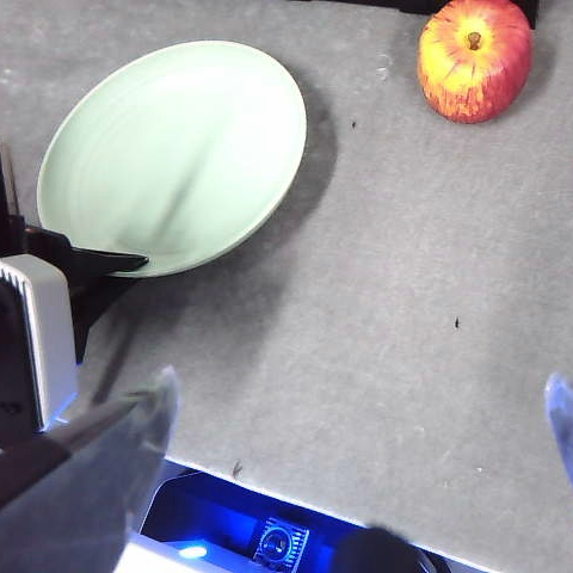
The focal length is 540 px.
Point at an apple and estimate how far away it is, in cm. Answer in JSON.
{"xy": [473, 59], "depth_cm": 31.7}
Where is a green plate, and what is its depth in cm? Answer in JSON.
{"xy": [171, 151], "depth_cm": 41.4}
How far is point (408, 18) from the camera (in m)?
0.410
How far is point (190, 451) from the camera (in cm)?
33.9
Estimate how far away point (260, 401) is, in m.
0.341
